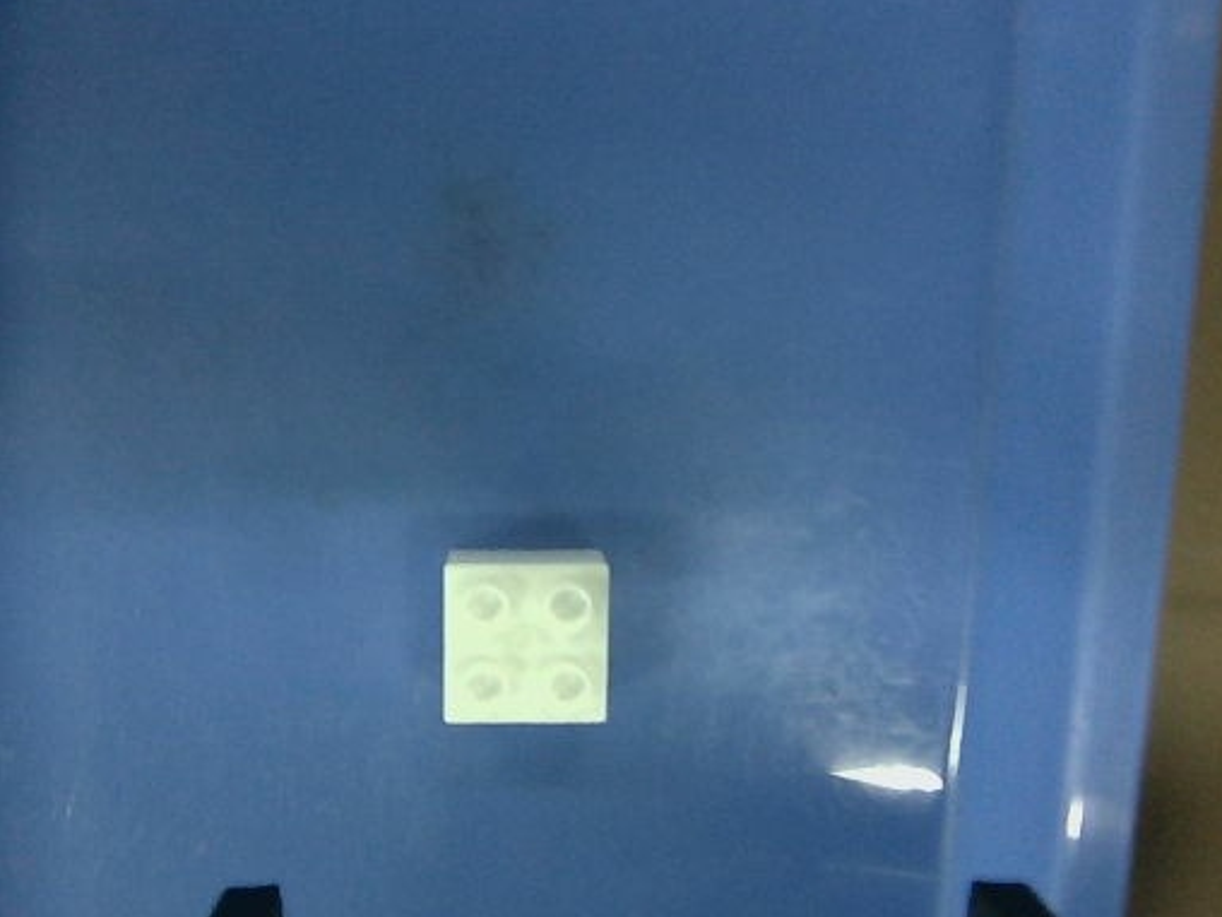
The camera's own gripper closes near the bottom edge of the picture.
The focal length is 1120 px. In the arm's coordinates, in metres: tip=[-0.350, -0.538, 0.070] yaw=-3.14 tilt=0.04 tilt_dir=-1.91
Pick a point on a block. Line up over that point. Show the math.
Block: pixel (528, 612)
Spot straight below the gripper: (594, 717)
Offset right in the picture ≈ -0.014 m
Offset up in the picture ≈ 0.029 m
Picture right, in the arm's axes = (cos(yaw), sin(yaw)) = (cos(-3.14), sin(-3.14)) = (-1.000, -0.002)
Picture up, in the arm's axes = (-sin(yaw), cos(yaw)) = (0.002, -1.000)
Move = offset right × picture right + offset up × picture up = -0.014 × (-1.000, -0.002) + 0.029 × (0.002, -1.000) = (0.014, -0.029) m
New position = tip + move = (-0.350, -0.538) + (0.014, -0.029) = (-0.336, -0.567) m
Distance to move = √(0.014² + (-0.029)²) = 0.032 m
Lined up already (within 0.02 m)? 0.032 ≥ 0.02, so no
